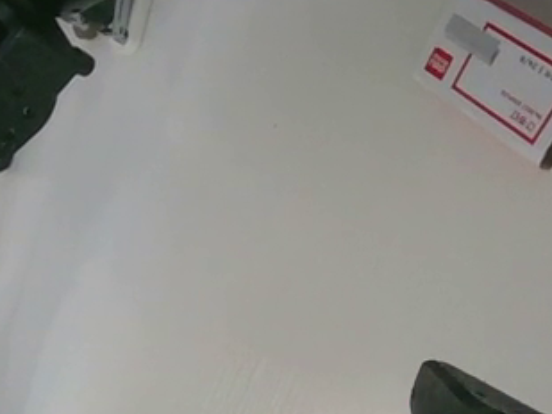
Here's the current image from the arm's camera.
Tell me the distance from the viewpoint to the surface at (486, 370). 12.0in.
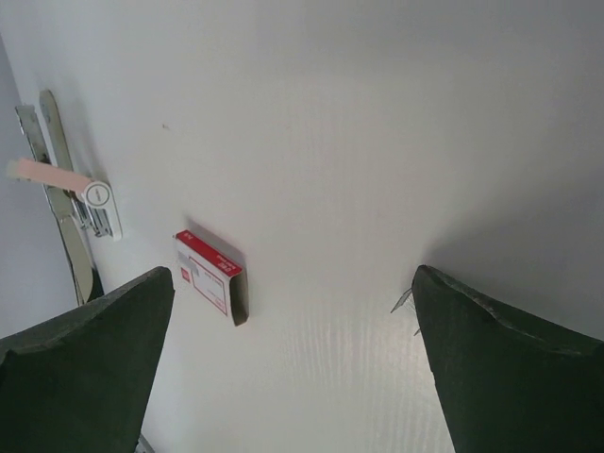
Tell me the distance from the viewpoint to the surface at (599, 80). 3.8in.
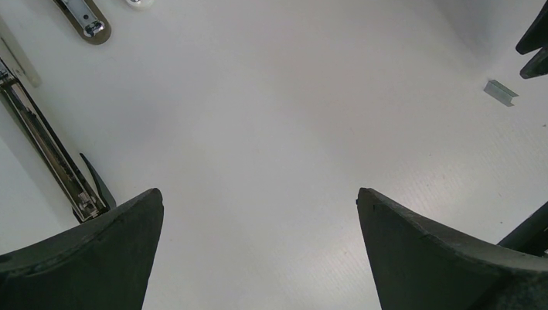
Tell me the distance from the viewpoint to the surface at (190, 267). 12.1in.
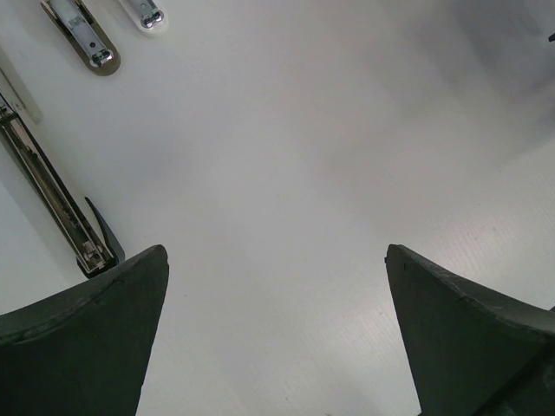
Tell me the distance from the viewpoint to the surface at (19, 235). 11.8in.
